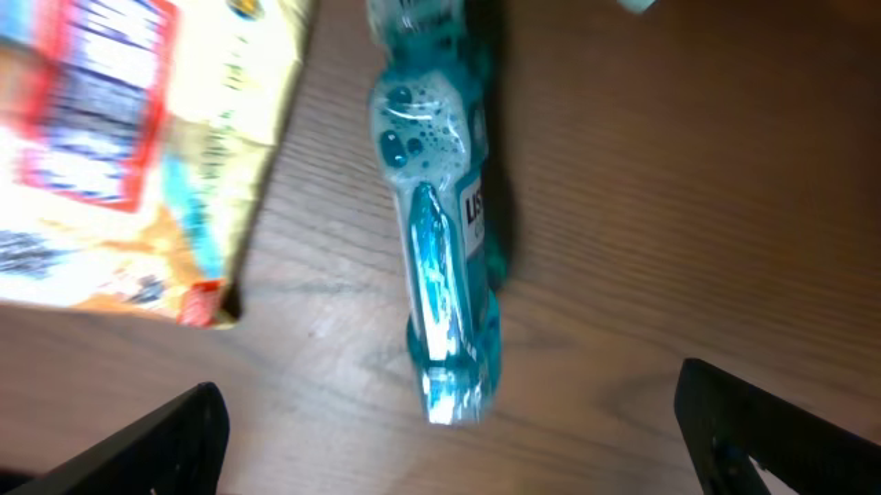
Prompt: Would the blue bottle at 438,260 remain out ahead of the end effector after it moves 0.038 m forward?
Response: yes

